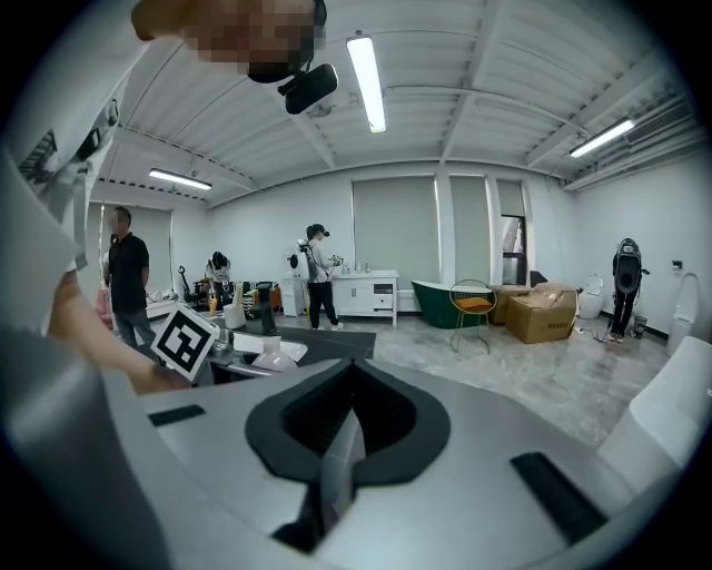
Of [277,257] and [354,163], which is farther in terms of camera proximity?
[277,257]

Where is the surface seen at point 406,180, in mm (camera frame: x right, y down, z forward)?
(875, -1720, 2628)

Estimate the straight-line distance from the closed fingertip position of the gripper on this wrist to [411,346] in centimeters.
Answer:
188.7

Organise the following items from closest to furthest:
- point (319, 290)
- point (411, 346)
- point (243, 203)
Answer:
point (411, 346) → point (319, 290) → point (243, 203)

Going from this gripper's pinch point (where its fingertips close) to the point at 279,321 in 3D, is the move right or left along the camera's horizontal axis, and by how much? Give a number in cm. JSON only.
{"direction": "left", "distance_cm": 132.0}

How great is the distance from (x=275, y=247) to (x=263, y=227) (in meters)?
0.556

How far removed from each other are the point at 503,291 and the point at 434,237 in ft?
4.457

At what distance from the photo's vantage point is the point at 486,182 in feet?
7.350

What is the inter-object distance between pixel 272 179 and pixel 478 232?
3.907 meters

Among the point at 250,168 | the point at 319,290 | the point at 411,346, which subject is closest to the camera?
the point at 411,346

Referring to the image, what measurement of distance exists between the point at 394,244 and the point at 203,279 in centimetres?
439.8

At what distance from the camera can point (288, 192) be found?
3.007 meters

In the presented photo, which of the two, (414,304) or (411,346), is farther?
(414,304)

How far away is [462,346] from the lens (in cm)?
159.9

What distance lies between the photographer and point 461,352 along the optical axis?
1.498 meters

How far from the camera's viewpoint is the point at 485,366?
1.197 m

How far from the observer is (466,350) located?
1.522 metres

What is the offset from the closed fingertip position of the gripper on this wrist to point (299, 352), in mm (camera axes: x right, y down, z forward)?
(-152, 152, 329)

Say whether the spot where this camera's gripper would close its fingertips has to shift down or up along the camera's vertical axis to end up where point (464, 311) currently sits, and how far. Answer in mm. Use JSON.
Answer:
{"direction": "down", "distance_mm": 270}

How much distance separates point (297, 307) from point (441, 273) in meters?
2.579

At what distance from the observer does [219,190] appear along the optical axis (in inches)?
115.22

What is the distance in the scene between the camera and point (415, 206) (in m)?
2.651

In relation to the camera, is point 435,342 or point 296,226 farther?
point 296,226

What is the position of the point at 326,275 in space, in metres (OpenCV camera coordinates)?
(-0.373, -0.047, 2.063)

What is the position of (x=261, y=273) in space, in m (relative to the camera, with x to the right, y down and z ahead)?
(-2.031, -0.128, 3.330)

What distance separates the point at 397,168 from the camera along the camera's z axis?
2.544m

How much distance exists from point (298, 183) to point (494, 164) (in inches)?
144.49
